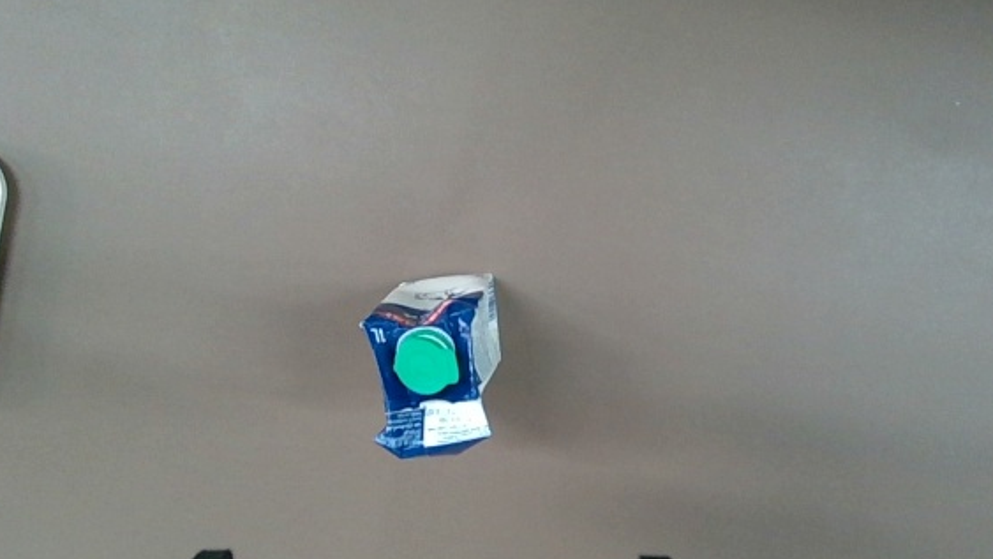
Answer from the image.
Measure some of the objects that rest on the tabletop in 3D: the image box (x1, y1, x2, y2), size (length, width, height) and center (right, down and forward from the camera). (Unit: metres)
- blue milk carton: [362, 273, 501, 458]; [0.078, 0.064, 0.199]; [-0.030, 0.042, 0.441] m

